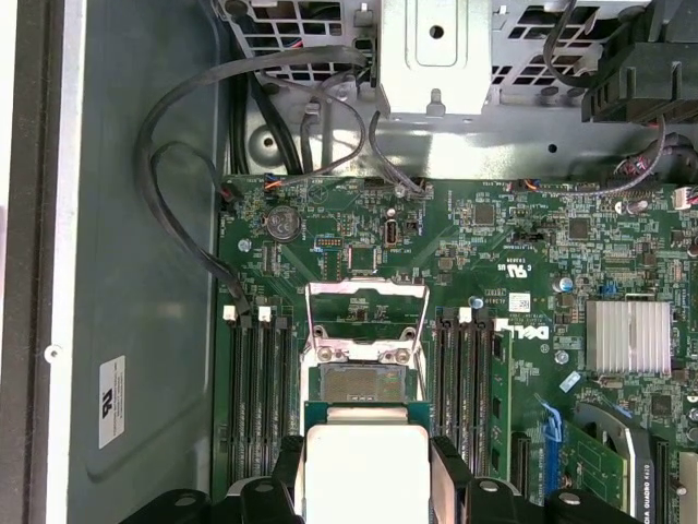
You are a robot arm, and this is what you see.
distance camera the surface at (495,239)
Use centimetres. 26.3 centimetres
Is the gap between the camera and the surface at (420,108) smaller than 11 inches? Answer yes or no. yes
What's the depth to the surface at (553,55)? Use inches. 9.2 inches
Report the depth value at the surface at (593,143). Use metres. 0.278 metres
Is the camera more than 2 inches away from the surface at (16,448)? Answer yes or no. yes
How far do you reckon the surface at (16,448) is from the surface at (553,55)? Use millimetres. 286 millimetres
